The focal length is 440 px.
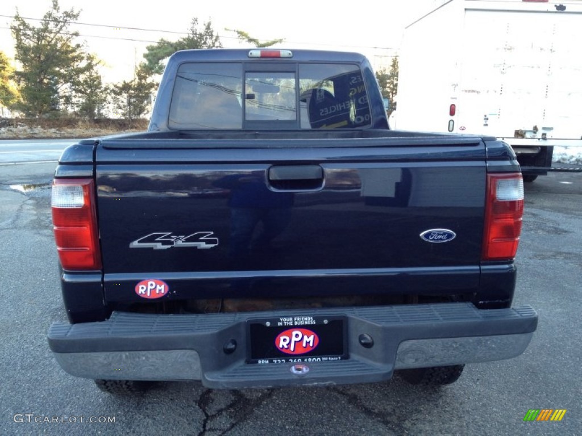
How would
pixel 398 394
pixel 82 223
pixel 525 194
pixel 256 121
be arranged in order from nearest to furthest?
1. pixel 82 223
2. pixel 398 394
3. pixel 256 121
4. pixel 525 194

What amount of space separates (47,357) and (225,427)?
157 centimetres

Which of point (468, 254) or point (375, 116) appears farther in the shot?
point (375, 116)

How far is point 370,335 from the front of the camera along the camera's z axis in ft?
6.52

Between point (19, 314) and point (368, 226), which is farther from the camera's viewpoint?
point (19, 314)

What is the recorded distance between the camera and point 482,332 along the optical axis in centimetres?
202

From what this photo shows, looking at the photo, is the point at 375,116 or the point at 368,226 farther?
the point at 375,116

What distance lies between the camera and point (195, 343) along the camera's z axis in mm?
1905

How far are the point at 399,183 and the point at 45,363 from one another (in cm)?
270

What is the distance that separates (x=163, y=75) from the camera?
12.2 feet

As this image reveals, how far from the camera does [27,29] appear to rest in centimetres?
3256

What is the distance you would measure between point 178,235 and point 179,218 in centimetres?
7

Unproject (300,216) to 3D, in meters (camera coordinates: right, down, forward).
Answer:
(0.04, -0.01, 1.98)

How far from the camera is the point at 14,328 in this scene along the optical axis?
11.6ft

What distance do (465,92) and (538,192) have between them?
9.61ft

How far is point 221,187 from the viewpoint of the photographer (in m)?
1.93

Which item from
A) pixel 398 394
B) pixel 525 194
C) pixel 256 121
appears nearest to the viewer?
pixel 398 394

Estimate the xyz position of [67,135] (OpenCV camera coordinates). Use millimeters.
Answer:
(-15389, -5690, 30469)

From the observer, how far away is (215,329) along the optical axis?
1.92 meters

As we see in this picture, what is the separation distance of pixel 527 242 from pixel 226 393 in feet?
16.0

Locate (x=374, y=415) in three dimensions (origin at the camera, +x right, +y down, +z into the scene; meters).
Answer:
(0.47, 1.12, 2.50)

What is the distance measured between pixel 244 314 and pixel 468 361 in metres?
1.06

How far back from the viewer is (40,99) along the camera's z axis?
33250 millimetres
